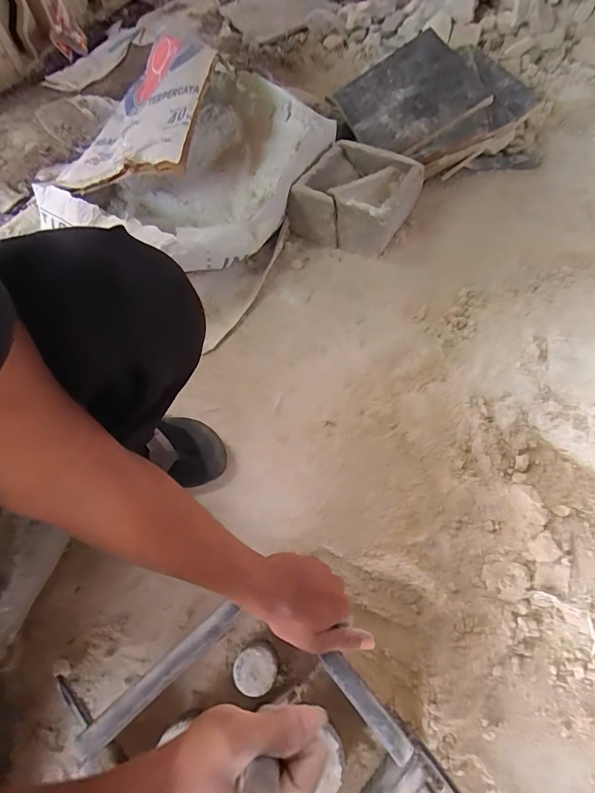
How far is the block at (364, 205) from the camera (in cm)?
82.0
